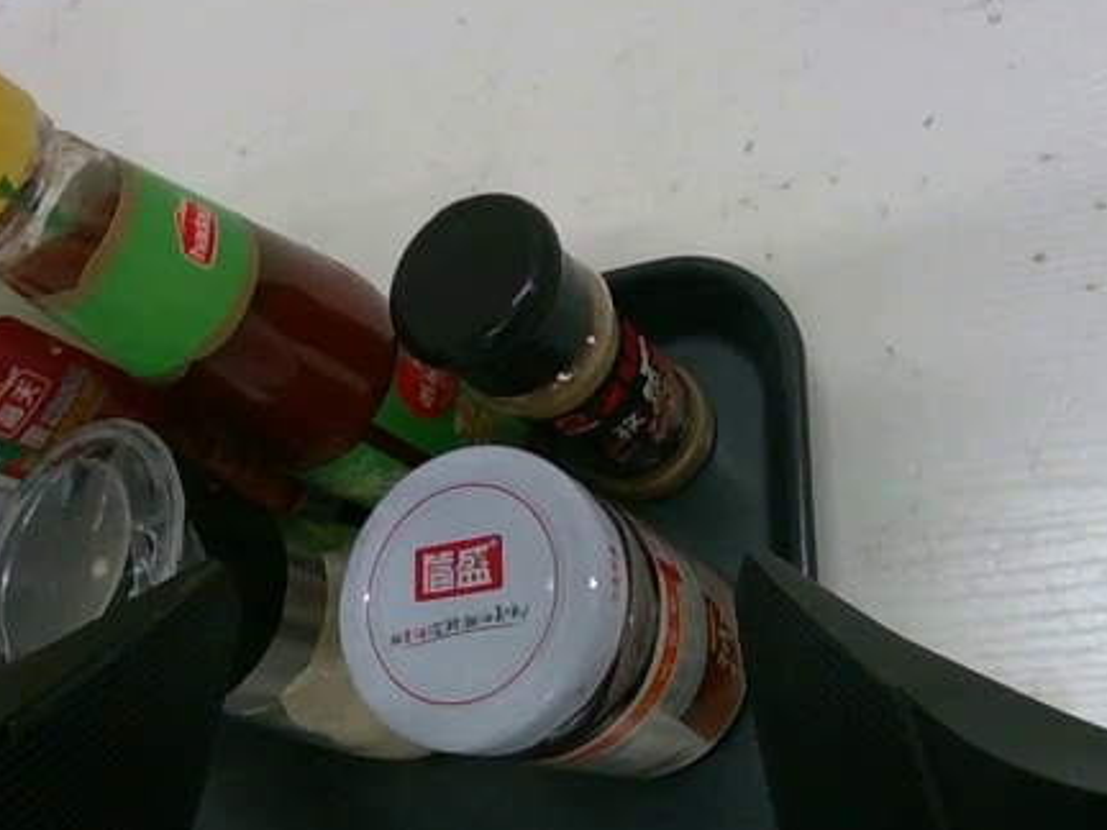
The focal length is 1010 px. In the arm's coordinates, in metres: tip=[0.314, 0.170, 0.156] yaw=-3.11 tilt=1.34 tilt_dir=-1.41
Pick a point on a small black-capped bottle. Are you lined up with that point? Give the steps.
Small black-capped bottle: at (498, 308)
Where the gripper would land if it went straight down: (630, 648)
Gap right in the image ≈ -0.015 m
Gap up in the image ≈ 0.068 m
Image right, in the arm's axes = (cos(yaw), sin(yaw)) = (cos(-3.11), sin(-3.11)) = (-1.000, -0.032)
Image up, in the arm's axes = (-sin(yaw), cos(yaw)) = (0.032, -1.000)
Move = gap right × image right + gap up × image up = -0.015 × (-1.000, -0.032) + 0.068 × (0.032, -1.000) = (0.017, -0.068) m
Target = tip + move = (0.314, 0.170) + (0.017, -0.068) = (0.331, 0.102) m
Length of the move = √(0.017² + (-0.068)²) = 0.070 m
Lined up (within 0.02 m)? 0.070 ≥ 0.02, so no
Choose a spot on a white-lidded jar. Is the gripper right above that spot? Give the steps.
White-lidded jar: at (521, 623)
Where the gripper would land if it went straight down: (630, 648)
Gap right in the image ≈ -0.017 m
Gap up in the image ≈ 0.005 m
Image right, in the arm's axes = (cos(yaw), sin(yaw)) = (cos(-3.11), sin(-3.11)) = (-1.000, -0.032)
Image up, in the arm's axes = (-sin(yaw), cos(yaw)) = (0.032, -1.000)
Move = gap right × image right + gap up × image up = -0.017 × (-1.000, -0.032) + 0.005 × (0.032, -1.000) = (0.017, -0.004) m
Target = tip + move = (0.314, 0.170) + (0.017, -0.004) = (0.331, 0.166) m
Length of the move = √(0.017² + (-0.004)²) = 0.017 m
Lined up (within 0.02 m)? 0.017 < 0.02, so yes
